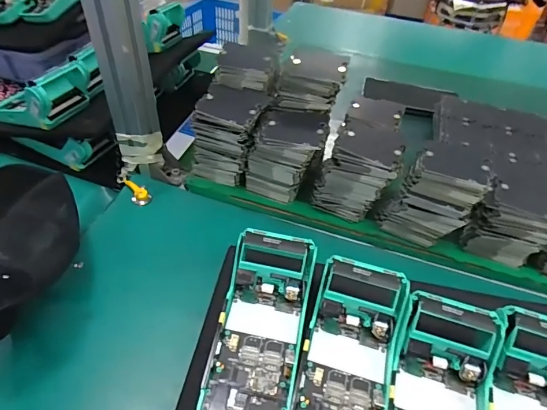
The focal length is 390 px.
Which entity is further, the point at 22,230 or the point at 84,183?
the point at 84,183

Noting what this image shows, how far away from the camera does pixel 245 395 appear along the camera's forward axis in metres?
0.321

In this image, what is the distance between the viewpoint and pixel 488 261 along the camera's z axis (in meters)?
0.446

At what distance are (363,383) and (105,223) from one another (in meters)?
0.334

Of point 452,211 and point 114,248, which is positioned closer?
point 452,211

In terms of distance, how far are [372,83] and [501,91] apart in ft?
0.874

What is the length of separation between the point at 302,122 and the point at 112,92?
0.217 meters

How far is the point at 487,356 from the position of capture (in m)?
0.320

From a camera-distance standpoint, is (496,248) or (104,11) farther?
(496,248)

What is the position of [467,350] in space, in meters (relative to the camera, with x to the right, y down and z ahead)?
(0.160, 0.121, 0.326)

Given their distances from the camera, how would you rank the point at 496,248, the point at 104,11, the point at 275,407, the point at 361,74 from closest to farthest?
the point at 275,407
the point at 104,11
the point at 496,248
the point at 361,74

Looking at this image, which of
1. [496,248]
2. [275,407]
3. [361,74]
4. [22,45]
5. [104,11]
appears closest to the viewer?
[275,407]

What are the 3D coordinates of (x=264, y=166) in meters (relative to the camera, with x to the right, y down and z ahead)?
(-0.011, -0.045, 0.455)

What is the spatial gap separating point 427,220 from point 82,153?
17.16 inches

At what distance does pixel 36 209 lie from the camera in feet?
1.184

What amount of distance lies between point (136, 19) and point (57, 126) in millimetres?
203

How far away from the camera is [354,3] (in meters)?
2.143

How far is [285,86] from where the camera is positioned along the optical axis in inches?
17.89

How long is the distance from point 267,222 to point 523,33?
218.5 cm

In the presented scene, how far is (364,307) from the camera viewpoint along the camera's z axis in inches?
13.81

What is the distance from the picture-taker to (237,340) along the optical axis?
0.350 metres

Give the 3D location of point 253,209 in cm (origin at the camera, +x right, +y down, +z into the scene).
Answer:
(-2.6, 0.6, 49.7)

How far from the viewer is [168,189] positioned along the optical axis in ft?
1.671
